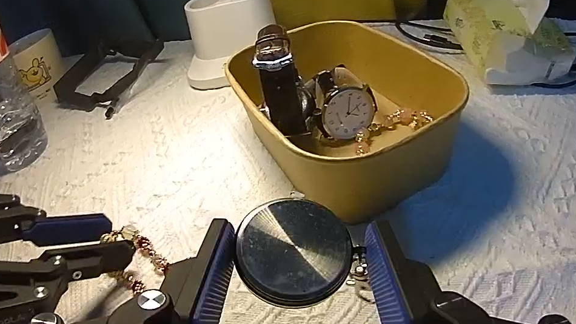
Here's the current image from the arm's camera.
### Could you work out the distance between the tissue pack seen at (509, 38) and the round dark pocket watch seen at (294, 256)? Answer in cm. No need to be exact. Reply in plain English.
The segment joining the tissue pack seen at (509, 38) and the round dark pocket watch seen at (294, 256) has a length of 24 centimetres.

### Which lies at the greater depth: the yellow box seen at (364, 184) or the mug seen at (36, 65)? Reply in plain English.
When the yellow box seen at (364, 184) and the mug seen at (36, 65) are compared by camera distance, the farther is the mug.

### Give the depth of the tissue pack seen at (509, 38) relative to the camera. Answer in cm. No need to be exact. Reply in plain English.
Seen from the camera, the tissue pack seen at (509, 38) lies at a depth of 25 centimetres.

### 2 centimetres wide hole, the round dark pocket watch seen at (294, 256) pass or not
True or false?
False

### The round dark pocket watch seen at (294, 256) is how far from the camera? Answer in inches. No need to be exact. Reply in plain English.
From the lens, the round dark pocket watch seen at (294, 256) is about 4 inches away.

